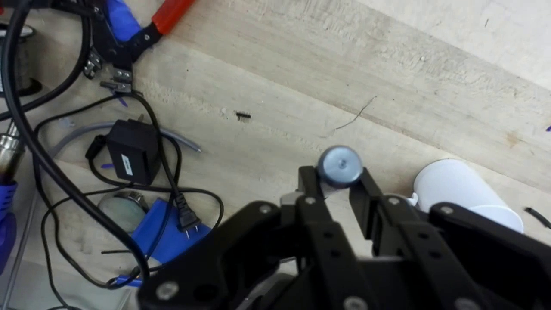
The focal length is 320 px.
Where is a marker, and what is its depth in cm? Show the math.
Pixel: (341, 167)
Edges: (319, 175), (360, 159)
Span in the image = √((360 - 319)² + (175 - 159)²) = 44 px
Physical span ≈ 2.2 cm
Distance from the camera = focal length · physical span / span in the image = 320 · 2.2 / 44 = 16.0 cm
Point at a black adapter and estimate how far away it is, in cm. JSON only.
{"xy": [134, 150], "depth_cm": 29.7}
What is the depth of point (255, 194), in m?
0.378
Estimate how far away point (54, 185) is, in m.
0.390
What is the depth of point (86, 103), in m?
0.332
